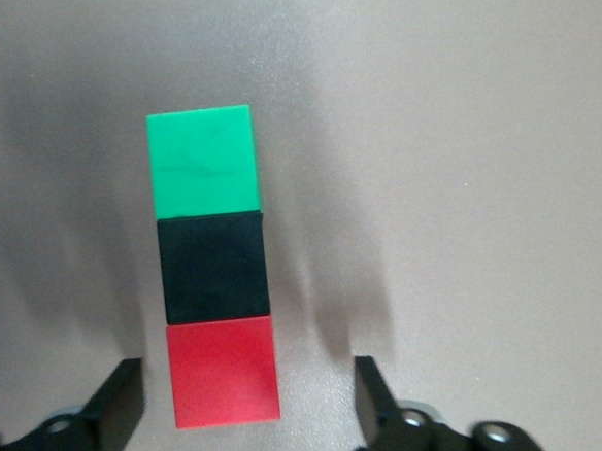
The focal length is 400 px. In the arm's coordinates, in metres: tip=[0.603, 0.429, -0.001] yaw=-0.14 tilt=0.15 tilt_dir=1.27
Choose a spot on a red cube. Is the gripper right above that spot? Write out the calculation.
Red cube: at (224, 371)
Going straight down, the gripper lands at: (248, 368)
Error right in the image: about -0.006 m
Error up in the image: about 0.010 m
Image right, in the arm's axes = (cos(yaw), sin(yaw)) = (cos(-0.14), sin(-0.14)) = (0.990, -0.140)
Image up, in the arm's axes = (-sin(yaw), cos(yaw)) = (0.140, 0.990)
Move = error right * image right + error up * image up = -0.006 * (0.990, -0.140) + 0.010 * (0.140, 0.990) = (-0.005, 0.011) m
Target = tip + move = (0.603, 0.429) + (-0.005, 0.011) = (0.598, 0.440) m
Distance to move = sqrt((-0.005)^2 + 0.011^2) = 0.012 m
Lined up (within 0.02 m)? 0.012 < 0.02, so yes
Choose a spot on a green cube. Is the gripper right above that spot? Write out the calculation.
Green cube: at (200, 159)
Going straight down, the gripper lands at: (248, 368)
Error right in the image: about -0.013 m
Error up in the image: about 0.080 m
Image right, in the arm's axes = (cos(yaw), sin(yaw)) = (cos(-0.14), sin(-0.14)) = (0.990, -0.140)
Image up, in the arm's axes = (-sin(yaw), cos(yaw)) = (0.140, 0.990)
Move = error right * image right + error up * image up = -0.013 * (0.990, -0.140) + 0.080 * (0.140, 0.990) = (-0.002, 0.081) m
Target = tip + move = (0.603, 0.429) + (-0.002, 0.081) = (0.601, 0.510) m
Distance to move = sqrt((-0.002)^2 + 0.081^2) = 0.081 m
Lined up (within 0.02 m)? 0.081 >= 0.02, so no
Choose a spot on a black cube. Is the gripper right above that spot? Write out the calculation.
Black cube: at (213, 265)
Going straight down, the gripper lands at: (248, 368)
Error right in the image: about -0.009 m
Error up in the image: about 0.045 m
Image right, in the arm's axes = (cos(yaw), sin(yaw)) = (cos(-0.14), sin(-0.14)) = (0.990, -0.140)
Image up, in the arm's axes = (-sin(yaw), cos(yaw)) = (0.140, 0.990)
Move = error right * image right + error up * image up = -0.009 * (0.990, -0.140) + 0.045 * (0.140, 0.990) = (-0.003, 0.046) m
Target = tip + move = (0.603, 0.429) + (-0.003, 0.046) = (0.600, 0.475) m
Distance to move = sqrt((-0.003)^2 + 0.046^2) = 0.046 m
Lined up (within 0.02 m)? 0.046 >= 0.02, so no
